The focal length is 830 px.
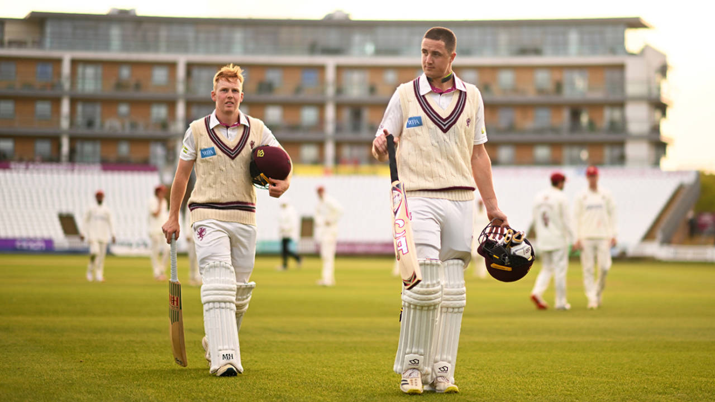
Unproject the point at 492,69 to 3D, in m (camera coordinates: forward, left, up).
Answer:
(70.81, -11.53, 11.19)

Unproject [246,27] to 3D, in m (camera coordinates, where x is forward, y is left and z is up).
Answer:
(72.81, 9.70, 15.18)

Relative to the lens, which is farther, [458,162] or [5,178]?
[5,178]

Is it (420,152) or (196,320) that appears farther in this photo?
(196,320)

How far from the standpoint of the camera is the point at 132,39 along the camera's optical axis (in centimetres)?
7225

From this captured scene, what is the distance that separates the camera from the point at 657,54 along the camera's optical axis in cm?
7050

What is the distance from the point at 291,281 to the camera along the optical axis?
23359 millimetres

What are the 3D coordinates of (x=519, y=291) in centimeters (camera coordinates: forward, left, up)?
(2123, -413, -230)

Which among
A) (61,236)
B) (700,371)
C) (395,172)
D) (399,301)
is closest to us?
(395,172)

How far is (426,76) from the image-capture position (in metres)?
6.64

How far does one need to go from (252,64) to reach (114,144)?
13.5 meters

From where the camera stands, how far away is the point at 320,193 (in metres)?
22.2

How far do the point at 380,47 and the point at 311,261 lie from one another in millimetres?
35715

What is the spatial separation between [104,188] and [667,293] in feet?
136

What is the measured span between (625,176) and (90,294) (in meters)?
43.6

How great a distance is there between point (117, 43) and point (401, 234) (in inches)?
2767

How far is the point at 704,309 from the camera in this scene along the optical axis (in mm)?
16078

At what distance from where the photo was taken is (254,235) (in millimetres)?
7574

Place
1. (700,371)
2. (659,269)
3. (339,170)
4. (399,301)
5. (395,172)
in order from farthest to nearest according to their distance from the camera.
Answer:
1. (339,170)
2. (659,269)
3. (399,301)
4. (700,371)
5. (395,172)

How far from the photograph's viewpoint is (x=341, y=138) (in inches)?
2761

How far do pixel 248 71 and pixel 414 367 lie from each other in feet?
219

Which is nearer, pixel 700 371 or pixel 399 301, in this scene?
pixel 700 371

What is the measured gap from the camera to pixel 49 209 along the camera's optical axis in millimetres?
51844
